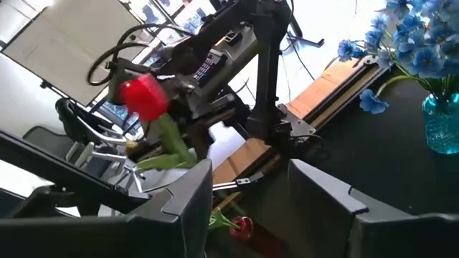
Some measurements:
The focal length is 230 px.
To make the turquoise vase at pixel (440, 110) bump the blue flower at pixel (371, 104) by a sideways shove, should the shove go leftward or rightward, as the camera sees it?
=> leftward
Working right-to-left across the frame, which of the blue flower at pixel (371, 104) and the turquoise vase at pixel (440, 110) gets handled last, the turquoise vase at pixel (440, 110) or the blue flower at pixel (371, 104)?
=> the blue flower
